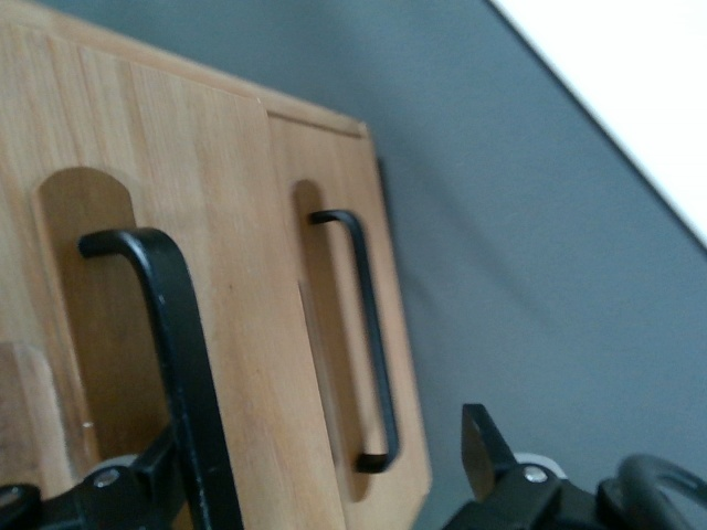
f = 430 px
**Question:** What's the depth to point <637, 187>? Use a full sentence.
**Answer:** The distance from the camera to point <637, 187> is 28.9 centimetres.

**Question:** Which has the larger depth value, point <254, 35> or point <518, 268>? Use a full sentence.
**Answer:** Comparing how far point <254, 35> and point <518, 268> are from the camera, the farther is point <254, 35>.

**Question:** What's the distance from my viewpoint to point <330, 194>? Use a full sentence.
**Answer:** The range from the camera to point <330, 194> is 29.4 centimetres.

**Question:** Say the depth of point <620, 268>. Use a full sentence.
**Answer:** The distance between the lens and point <620, 268> is 30.3 centimetres.

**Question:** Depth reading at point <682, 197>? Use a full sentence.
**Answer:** The camera sees point <682, 197> at a depth of 27.8 centimetres.

